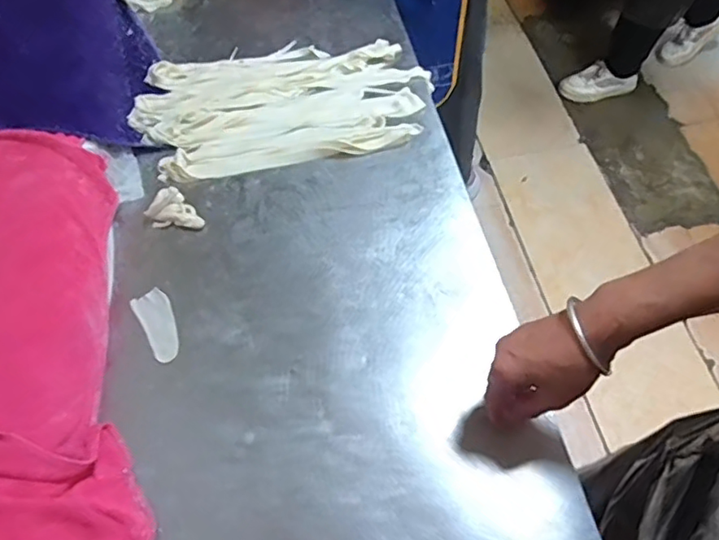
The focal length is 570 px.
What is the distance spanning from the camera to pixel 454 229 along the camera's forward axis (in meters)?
0.67

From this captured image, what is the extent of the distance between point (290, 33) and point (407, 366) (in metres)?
0.56

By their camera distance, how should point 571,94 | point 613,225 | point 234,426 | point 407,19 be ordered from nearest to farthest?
point 234,426, point 407,19, point 613,225, point 571,94

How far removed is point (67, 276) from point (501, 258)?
1197mm

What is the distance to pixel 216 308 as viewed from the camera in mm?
632

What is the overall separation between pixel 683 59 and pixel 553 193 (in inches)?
33.50

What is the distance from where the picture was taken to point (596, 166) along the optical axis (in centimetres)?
182.9

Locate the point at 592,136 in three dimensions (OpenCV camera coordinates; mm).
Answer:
(755, -434, 1864)

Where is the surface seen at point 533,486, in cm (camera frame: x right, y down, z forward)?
(15.8, 19.6, 52.1)

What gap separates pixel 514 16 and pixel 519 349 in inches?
82.19

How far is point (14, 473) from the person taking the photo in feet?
1.57

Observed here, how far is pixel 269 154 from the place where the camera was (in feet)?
2.41

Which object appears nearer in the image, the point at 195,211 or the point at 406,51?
the point at 195,211

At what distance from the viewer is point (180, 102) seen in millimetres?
789

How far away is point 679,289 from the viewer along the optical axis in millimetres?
389

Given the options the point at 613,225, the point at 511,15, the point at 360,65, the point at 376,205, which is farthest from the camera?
the point at 511,15

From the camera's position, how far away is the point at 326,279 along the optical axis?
0.65 metres

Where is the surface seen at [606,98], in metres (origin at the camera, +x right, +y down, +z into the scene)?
(0.836, -0.580, 1.947)

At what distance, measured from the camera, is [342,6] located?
90.5 centimetres

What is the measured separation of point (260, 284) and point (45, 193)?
0.26m

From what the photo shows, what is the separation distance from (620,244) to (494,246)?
1.262ft

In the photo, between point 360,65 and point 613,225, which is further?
point 613,225
